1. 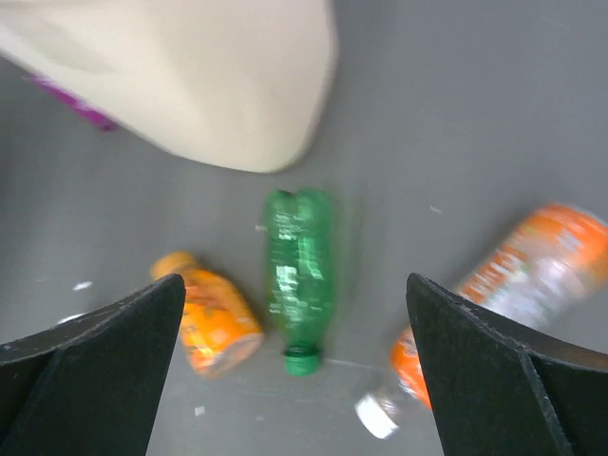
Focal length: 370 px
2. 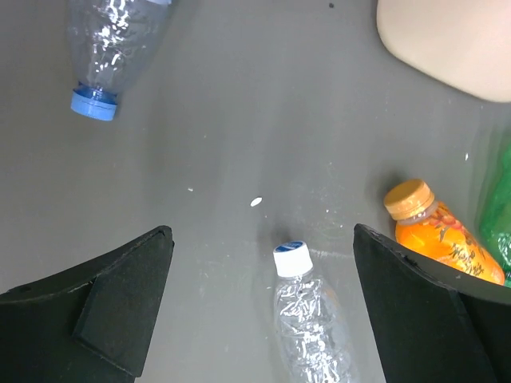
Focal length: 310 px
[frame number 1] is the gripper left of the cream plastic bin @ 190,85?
no

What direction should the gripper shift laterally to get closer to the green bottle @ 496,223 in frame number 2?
right

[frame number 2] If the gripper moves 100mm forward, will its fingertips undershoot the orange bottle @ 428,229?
no

